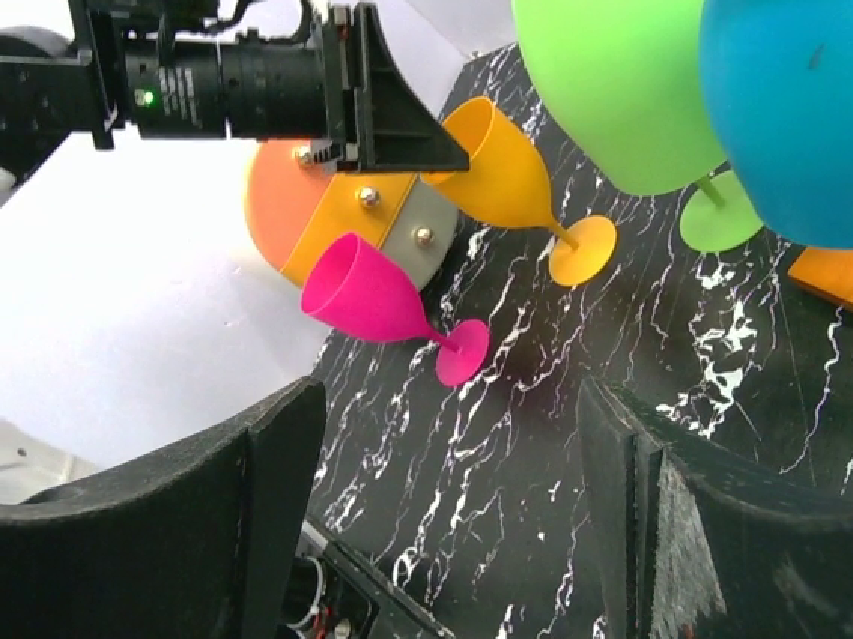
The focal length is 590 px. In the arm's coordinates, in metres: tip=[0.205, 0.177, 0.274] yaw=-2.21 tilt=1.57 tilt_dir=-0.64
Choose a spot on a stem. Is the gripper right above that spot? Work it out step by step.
Stem: pixel (716, 202)
Going straight down, the gripper lands at: (827, 589)
Offset right in the picture ≈ 0.026 m (measured in the arm's xy plane; from this camera angle, the point appears left of the landing spot)
Offset up in the picture ≈ 0.271 m
Picture right, in the arm's axes = (cos(yaw), sin(yaw)) = (cos(-2.21), sin(-2.21)) = (-0.597, -0.803)
Picture up, in the arm's axes = (-sin(yaw), cos(yaw)) = (0.803, -0.597)
Move = offset right · picture right + offset up · picture up = 0.026 · (-0.597, -0.803) + 0.271 · (0.803, -0.597) = (0.202, -0.183) m
Goal = tip + move = (0.205, 0.177) + (0.202, -0.183) = (0.407, -0.006) m
Distance to move = √(0.202² + (-0.183)²) = 0.273 m
Lined up (within 0.02 m)? 0.273 ≥ 0.02, so no
